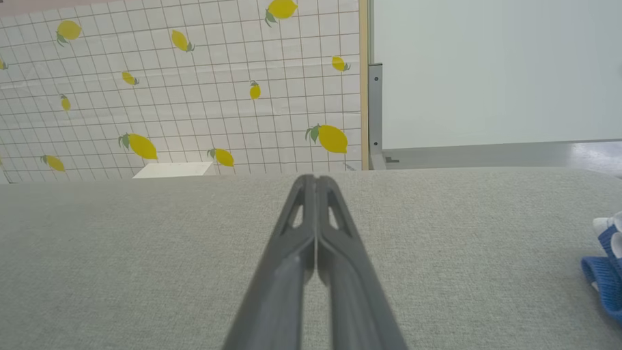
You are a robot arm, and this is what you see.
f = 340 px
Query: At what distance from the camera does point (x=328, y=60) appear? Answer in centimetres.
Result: About 85.2 cm from the camera.
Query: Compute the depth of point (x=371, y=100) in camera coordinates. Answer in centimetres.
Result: Around 105.7 cm.
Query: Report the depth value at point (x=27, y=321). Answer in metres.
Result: The camera is 0.268 m from point (x=27, y=321).
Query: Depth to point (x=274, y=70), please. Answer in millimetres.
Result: It's roughly 877 mm from the lens.
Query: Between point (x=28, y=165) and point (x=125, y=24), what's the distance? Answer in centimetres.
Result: Roughly 65.3 cm.
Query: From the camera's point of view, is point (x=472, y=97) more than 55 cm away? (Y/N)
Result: Y
